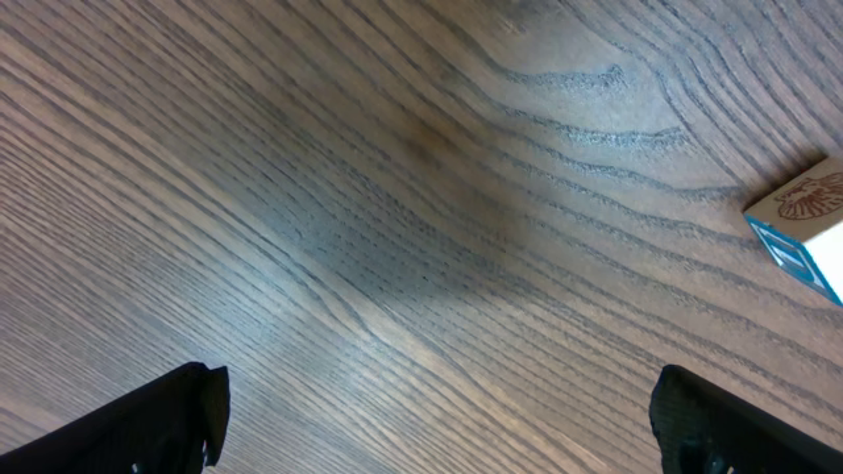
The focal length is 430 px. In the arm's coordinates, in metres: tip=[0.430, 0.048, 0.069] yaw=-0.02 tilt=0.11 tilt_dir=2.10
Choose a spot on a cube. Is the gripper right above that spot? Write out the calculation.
Cube: pixel (794, 219)
Where the gripper would land: (431, 257)
Offset right in the image ≈ 0.111 m
Offset up in the image ≈ 0.026 m
Image right, in the arm's axes = (cos(yaw), sin(yaw)) = (cos(-0.02), sin(-0.02)) = (1.000, -0.020)
Image up, in the arm's axes = (-sin(yaw), cos(yaw)) = (0.020, 1.000)
Move = offset right · image right + offset up · image up = 0.111 · (1.000, -0.020) + 0.026 · (0.020, 1.000) = (0.112, 0.024) m
New position = tip + move = (0.430, 0.048) + (0.112, 0.024) = (0.542, 0.072) m
Distance to move = √(0.112² + 0.024²) = 0.115 m
Lined up (within 0.02 m)? 0.115 ≥ 0.02, so no
